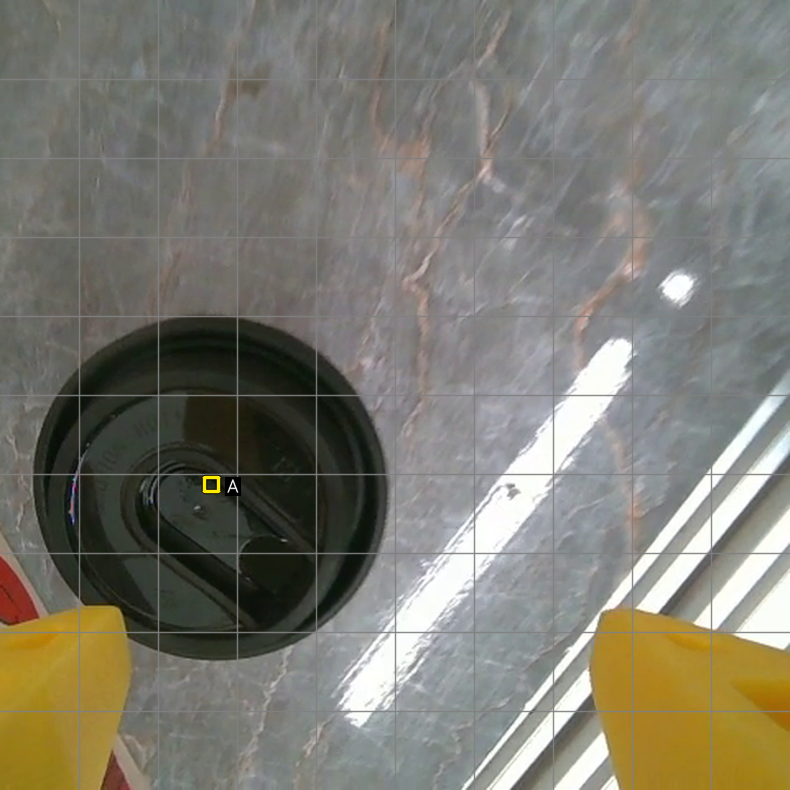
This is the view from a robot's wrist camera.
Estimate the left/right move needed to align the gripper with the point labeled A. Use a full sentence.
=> The left-right offset of the point labeled A with respect to the end effector is 3.4 cm to the left.
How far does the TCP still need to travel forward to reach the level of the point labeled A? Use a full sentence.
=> Along where the gripper points, the separation between its tips and the point labeled A is 5.7 cm.
